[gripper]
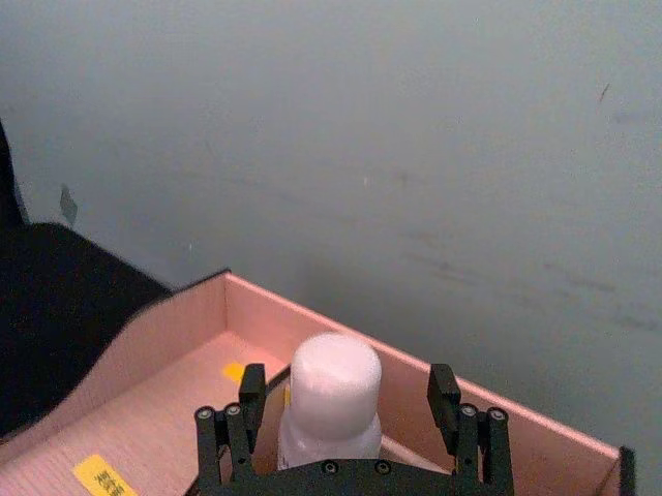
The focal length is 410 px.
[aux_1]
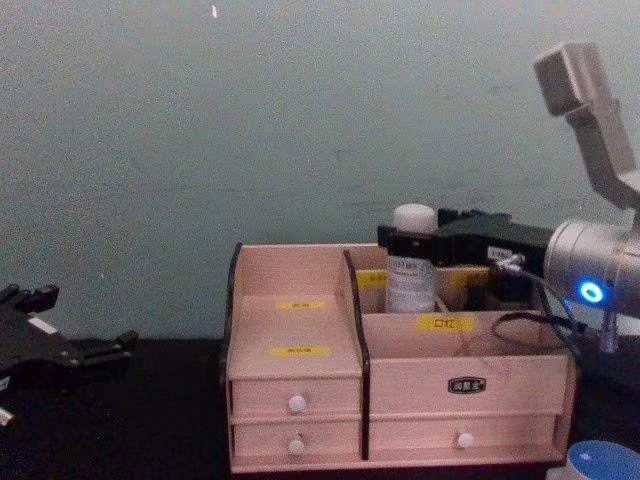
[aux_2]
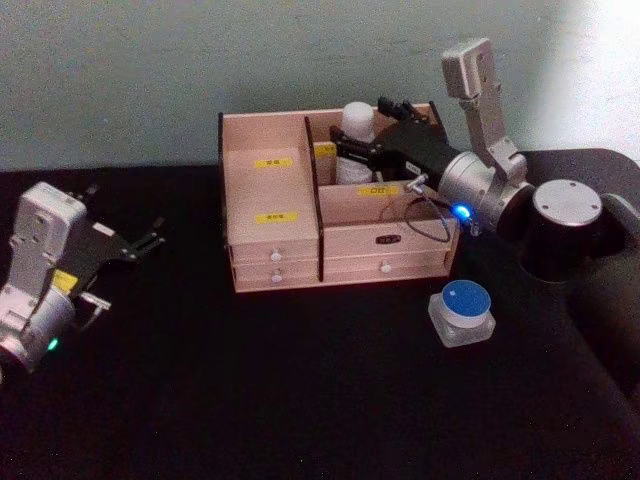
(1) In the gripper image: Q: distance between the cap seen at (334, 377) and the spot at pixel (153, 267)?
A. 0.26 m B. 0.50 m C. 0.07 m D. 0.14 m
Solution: B
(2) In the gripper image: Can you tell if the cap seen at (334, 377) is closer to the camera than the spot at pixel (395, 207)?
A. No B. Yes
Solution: B
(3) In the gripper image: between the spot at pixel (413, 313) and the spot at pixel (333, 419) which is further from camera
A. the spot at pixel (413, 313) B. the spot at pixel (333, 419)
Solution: A
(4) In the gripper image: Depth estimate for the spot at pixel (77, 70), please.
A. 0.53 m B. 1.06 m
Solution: A
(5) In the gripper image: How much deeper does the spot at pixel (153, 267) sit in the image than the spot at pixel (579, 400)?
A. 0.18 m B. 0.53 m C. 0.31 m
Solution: C
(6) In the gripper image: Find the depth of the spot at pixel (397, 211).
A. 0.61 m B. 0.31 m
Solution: B
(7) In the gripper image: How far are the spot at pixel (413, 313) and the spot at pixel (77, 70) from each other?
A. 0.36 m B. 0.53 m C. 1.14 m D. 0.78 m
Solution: B
